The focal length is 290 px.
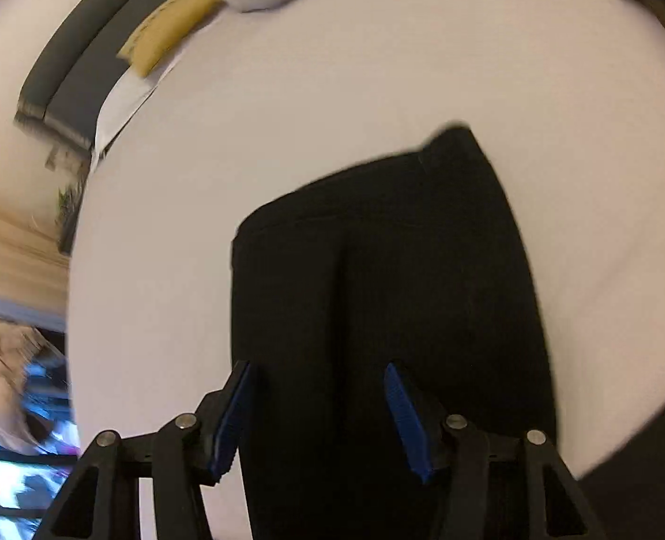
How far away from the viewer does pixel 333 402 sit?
0.462 feet

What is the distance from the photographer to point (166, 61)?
0.69 metres

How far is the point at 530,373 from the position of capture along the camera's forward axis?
98mm

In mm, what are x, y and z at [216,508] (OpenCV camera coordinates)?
(-88, 184, 155)

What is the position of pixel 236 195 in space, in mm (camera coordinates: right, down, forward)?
(-87, -70, 251)

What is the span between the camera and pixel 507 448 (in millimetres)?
63

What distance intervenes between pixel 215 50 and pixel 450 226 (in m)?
0.75

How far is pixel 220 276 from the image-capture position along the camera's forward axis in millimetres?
226

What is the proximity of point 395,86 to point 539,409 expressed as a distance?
24.7 cm

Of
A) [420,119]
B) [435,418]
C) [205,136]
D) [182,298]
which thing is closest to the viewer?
[435,418]

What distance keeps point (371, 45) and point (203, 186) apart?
245 millimetres

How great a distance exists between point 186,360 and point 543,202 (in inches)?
11.21

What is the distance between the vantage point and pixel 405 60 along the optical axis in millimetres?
214

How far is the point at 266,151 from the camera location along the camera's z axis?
25.2cm

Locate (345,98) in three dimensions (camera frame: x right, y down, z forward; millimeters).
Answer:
(13, -156, 229)

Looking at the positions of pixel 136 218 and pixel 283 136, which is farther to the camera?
pixel 136 218

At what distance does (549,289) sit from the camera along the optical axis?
0.12 metres

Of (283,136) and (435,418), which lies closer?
(435,418)

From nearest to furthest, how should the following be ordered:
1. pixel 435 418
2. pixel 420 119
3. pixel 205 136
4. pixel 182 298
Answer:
1. pixel 435 418
2. pixel 420 119
3. pixel 182 298
4. pixel 205 136

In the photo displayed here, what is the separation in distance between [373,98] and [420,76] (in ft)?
0.15

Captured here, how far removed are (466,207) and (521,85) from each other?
0.14 m

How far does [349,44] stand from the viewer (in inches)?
10.36

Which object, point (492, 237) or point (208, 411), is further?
point (492, 237)
